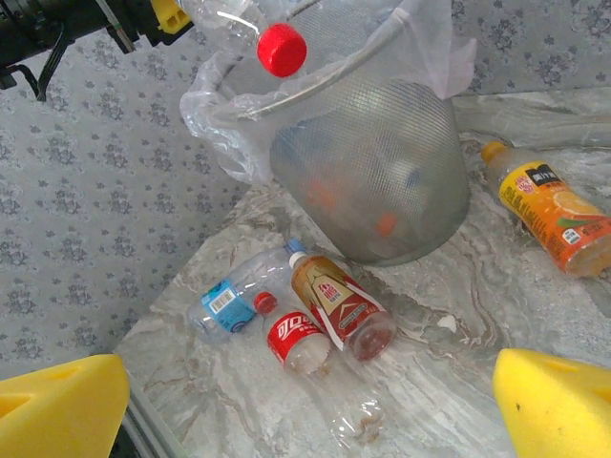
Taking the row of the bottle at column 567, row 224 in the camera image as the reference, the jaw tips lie below it.
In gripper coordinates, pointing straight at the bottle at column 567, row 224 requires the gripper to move down.
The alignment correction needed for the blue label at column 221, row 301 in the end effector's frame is 0.118 metres to the left and 0.241 metres down.
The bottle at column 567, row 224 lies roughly 0.359 metres from the fingertips.
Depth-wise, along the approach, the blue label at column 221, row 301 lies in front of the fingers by 0.360 metres.
